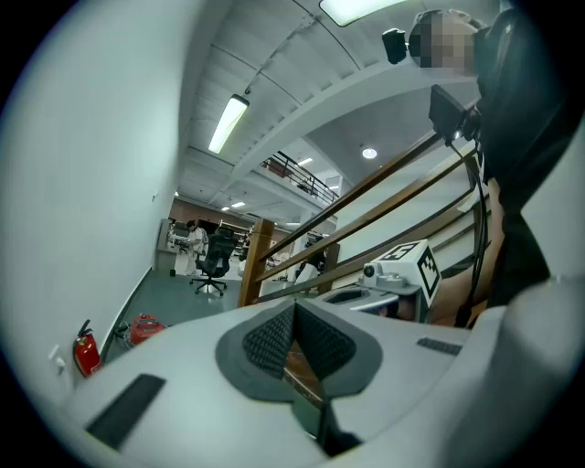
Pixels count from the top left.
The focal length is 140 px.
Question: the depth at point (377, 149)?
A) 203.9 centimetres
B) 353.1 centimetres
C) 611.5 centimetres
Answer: B)

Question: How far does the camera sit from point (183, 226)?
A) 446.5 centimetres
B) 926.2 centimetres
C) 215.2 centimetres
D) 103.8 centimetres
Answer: A)

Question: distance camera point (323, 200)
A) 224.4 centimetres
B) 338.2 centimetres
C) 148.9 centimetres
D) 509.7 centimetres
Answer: D)

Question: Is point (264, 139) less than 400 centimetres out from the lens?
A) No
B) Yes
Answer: B)

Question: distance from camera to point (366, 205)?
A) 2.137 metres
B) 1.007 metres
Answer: A)

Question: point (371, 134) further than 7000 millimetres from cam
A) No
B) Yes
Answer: A)

